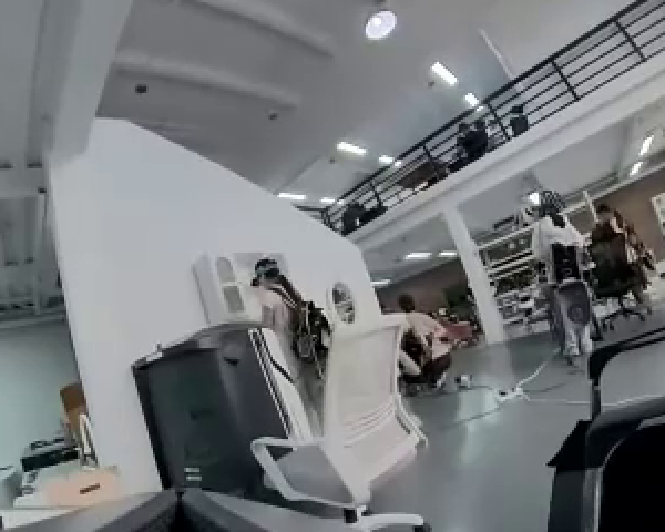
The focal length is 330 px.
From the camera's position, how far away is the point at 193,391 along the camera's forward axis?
4.113ft

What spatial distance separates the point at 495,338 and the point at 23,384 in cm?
685.1

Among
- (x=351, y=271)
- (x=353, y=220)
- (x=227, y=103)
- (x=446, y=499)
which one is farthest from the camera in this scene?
(x=353, y=220)

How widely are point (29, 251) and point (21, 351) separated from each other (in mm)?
1696

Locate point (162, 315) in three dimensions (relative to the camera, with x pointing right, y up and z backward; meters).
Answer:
(-1.279, -0.365, -2.340)

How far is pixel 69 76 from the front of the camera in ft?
3.798

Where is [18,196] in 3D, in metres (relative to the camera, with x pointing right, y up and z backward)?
(-2.030, 0.599, -1.621)

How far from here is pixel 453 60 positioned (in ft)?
19.773

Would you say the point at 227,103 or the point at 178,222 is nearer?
the point at 178,222

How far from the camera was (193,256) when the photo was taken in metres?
2.807

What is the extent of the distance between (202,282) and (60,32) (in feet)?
6.945

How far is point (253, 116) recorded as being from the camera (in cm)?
672.7

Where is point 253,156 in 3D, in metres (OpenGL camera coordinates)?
(-1.643, 2.518, -7.544)

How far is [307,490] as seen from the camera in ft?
3.176

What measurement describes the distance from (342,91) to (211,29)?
259.1 cm

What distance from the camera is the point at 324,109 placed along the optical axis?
21.917ft

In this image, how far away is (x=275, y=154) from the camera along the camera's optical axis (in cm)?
741.0

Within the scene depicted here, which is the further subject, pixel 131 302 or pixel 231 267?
pixel 231 267

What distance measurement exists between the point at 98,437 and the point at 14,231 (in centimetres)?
240.6

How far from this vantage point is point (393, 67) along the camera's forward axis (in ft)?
19.765

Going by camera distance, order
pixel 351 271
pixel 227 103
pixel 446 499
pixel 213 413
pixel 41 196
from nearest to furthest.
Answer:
pixel 213 413, pixel 446 499, pixel 41 196, pixel 351 271, pixel 227 103

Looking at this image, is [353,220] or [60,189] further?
[353,220]

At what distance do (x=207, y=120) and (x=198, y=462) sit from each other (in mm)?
6438
